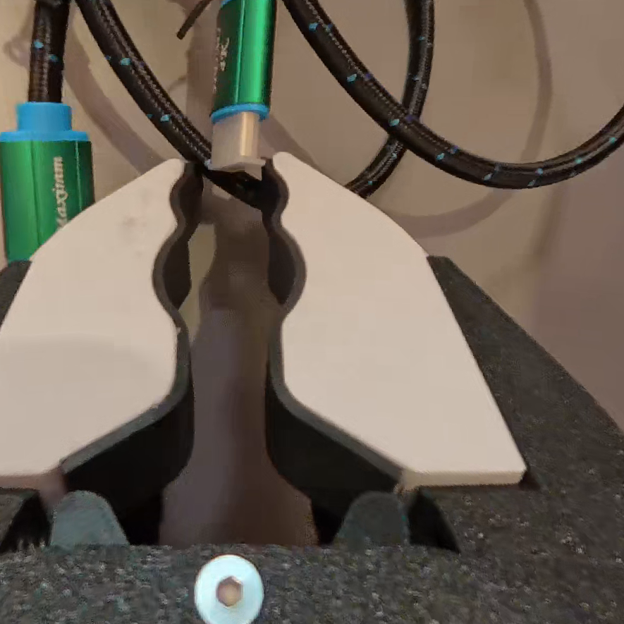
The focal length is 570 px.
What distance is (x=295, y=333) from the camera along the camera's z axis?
8.3 cm

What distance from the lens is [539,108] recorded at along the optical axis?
21.5cm

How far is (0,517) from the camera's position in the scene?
0.06 meters

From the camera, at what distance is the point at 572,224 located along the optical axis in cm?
22.7

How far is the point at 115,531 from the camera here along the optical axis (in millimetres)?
60

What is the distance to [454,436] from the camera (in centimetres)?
7.4

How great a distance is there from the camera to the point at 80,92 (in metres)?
0.13

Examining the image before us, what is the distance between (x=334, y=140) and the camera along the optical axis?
17.0 centimetres

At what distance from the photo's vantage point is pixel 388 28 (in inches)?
7.00
